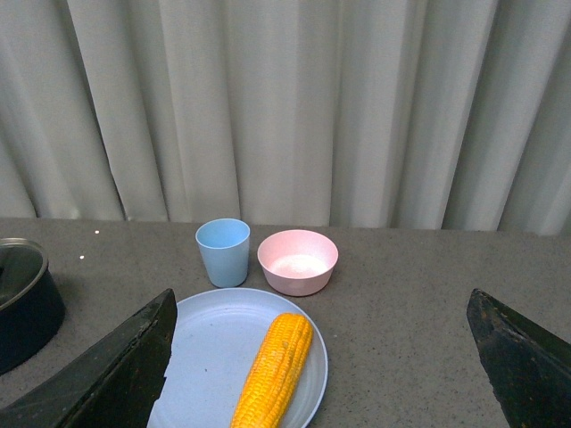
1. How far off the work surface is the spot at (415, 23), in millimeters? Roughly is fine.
around 343 mm
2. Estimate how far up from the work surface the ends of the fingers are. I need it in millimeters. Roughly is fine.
around 291 mm
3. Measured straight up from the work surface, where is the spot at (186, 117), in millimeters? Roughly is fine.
around 212 mm
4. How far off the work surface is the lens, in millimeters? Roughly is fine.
around 361 mm
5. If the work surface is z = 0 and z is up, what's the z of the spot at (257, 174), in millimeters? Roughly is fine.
around 101 mm
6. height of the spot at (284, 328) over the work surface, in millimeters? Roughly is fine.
around 50 mm
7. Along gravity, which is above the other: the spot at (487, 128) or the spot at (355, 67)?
the spot at (355, 67)
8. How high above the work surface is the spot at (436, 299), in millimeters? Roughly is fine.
around 0 mm
